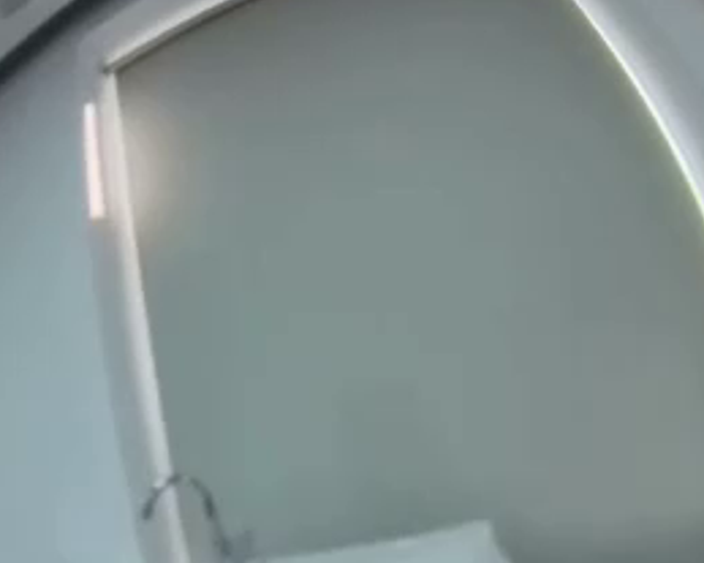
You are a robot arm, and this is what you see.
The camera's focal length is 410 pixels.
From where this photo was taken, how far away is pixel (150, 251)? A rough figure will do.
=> about 116 cm
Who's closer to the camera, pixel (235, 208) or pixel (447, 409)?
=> pixel (447, 409)
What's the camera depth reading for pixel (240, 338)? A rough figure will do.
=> about 103 cm
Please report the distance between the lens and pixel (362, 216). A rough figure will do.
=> about 108 cm
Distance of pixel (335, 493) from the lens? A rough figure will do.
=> about 88 cm
